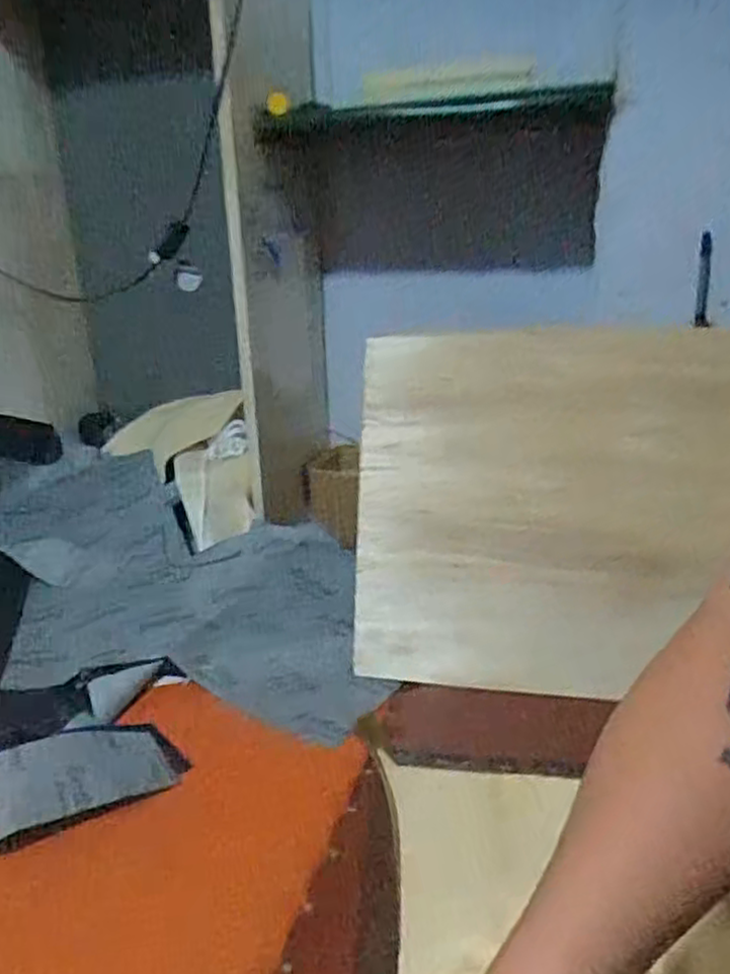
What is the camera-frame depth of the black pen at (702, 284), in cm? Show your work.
Edge pixels: (705, 229), (701, 327)
Actual size across the view ≈ 12.4 cm
Size in pixels = √((705 − 701)² + (327 − 229)²) = 98 px
Focal length ≈ 730 px
Depth = focal length × actual size / size in pixels = 730 × 12.4 / 98 = 92.4 cm
